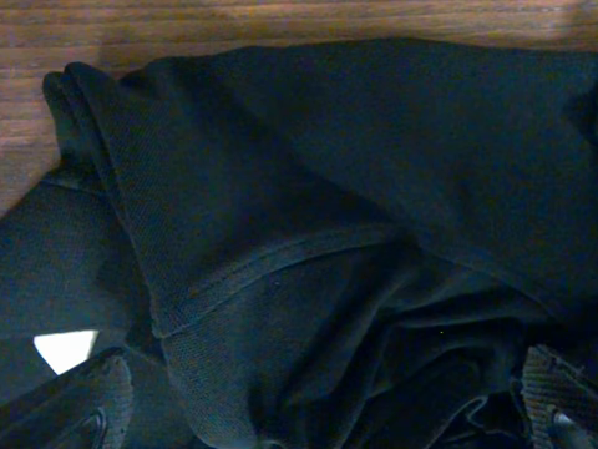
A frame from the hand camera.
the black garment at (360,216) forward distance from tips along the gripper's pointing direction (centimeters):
5.9
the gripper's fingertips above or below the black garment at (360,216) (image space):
below
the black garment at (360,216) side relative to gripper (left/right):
right
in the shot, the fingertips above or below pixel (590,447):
above
